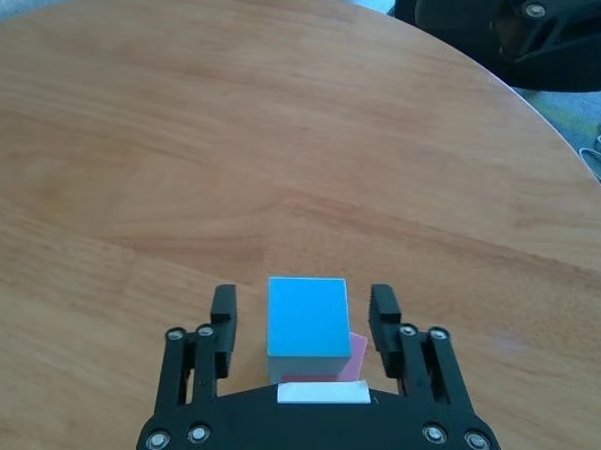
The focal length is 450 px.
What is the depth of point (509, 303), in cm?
26.1
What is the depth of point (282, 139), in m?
0.331
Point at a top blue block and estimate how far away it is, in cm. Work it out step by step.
Location: (307, 307)
Opposite edges: (269, 316), (347, 316)
Size in the image = 347 - 269 = 78 px
True size ≈ 2.7 cm
Distance from the camera = focal length * true size / size in the image = 450 * 2.7 / 78 = 15.6 cm
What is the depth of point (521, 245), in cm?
28.3
